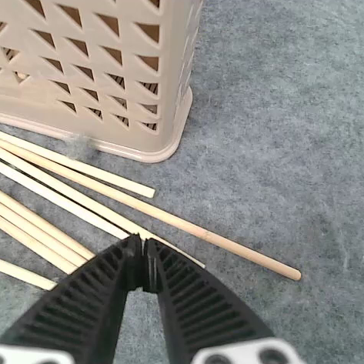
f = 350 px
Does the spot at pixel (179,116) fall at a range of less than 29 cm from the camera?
yes

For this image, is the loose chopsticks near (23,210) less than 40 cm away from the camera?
yes

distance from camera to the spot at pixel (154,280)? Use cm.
roughly 11.4 cm

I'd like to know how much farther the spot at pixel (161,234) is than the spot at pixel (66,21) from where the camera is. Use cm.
roughly 5.9 cm

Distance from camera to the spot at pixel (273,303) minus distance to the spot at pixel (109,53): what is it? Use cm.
roughly 4.0 cm

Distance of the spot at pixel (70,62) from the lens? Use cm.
roughly 15.3 cm

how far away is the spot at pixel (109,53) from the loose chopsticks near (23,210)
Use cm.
roughly 9.8 cm

